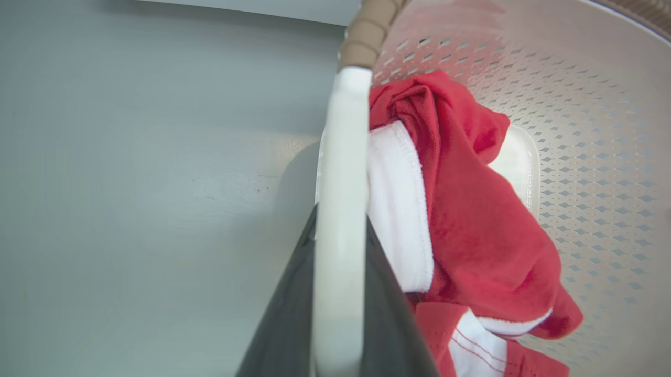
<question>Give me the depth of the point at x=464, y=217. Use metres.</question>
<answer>0.130 metres.</answer>
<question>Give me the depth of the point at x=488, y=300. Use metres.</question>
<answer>0.128 metres.</answer>
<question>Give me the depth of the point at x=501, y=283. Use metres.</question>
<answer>0.129 metres.</answer>
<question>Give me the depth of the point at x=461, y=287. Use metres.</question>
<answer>0.127 metres.</answer>
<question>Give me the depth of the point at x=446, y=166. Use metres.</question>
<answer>0.131 metres.</answer>
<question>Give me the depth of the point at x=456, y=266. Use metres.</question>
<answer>0.130 metres.</answer>
